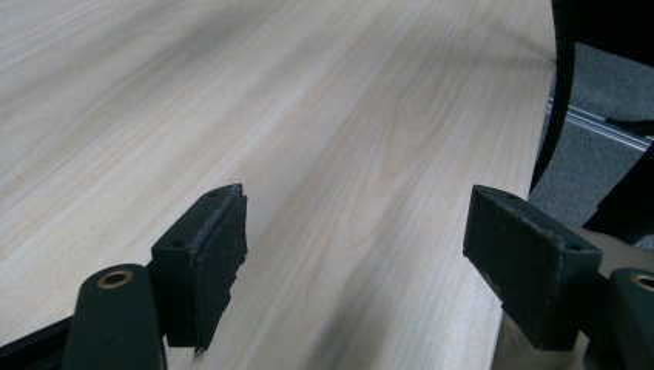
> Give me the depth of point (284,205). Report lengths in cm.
15.9 cm.
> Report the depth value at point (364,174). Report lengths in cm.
17.2 cm.
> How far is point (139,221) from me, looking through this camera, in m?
0.149 m.
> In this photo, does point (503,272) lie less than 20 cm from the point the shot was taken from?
Yes.
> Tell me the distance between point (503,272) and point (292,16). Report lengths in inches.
8.9 in.
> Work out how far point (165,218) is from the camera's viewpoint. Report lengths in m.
0.151 m.
